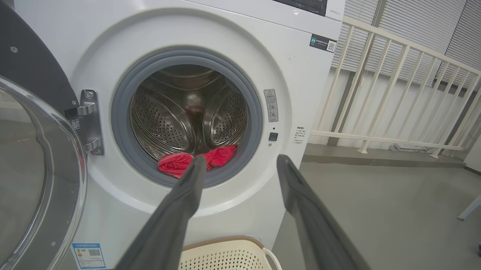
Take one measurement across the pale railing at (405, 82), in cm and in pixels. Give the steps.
Physical span ~ 81.1 cm
Endpoints: (385, 142), (419, 44)
Apparent span = sqrt((419 - 385)**2 + (142 - 44)**2) = 104 px
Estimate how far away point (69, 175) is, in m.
0.235
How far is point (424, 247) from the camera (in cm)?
73.2
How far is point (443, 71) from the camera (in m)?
1.412
